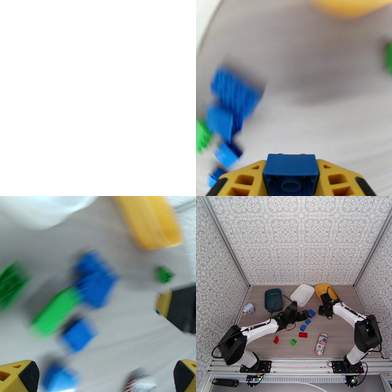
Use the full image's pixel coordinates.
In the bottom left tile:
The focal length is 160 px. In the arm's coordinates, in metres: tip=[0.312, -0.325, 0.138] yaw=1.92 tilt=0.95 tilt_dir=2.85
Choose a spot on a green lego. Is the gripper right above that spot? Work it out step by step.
Green lego: pixel (54, 312)
Going straight down, the gripper lands at: (39, 352)
Offset right in the image ≈ 0.005 m
Offset up in the image ≈ 0.048 m
Image right, in the arm's axes = (cos(yaw), sin(yaw)) = (cos(1.92), sin(1.92)) = (-0.342, 0.940)
Image up, in the arm's axes = (-sin(yaw), cos(yaw)) = (-0.940, -0.342)
Move = offset right × image right + offset up × image up = 0.005 × (-0.342, 0.940) + 0.048 × (-0.940, -0.342) = (-0.047, -0.012) m
New position = tip + move = (0.312, -0.325) + (-0.047, -0.012) = (0.265, -0.337) m
Length of the move = √((-0.047)² + (-0.012)²) = 0.049 m
Lined up (within 0.02 m)? 0.049 ≥ 0.02, so no
